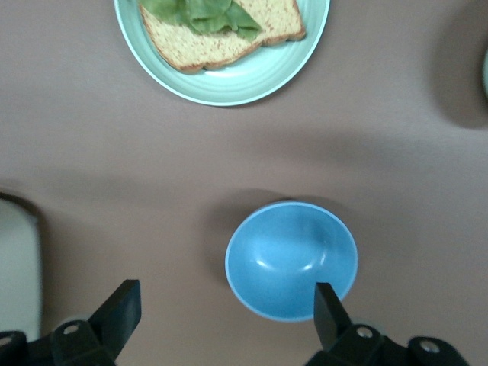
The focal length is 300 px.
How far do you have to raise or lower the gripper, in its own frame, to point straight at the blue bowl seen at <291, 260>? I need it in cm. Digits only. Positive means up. -4.3
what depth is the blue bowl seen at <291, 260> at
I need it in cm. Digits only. 35.3
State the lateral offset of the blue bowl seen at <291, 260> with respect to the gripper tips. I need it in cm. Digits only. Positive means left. -6.4
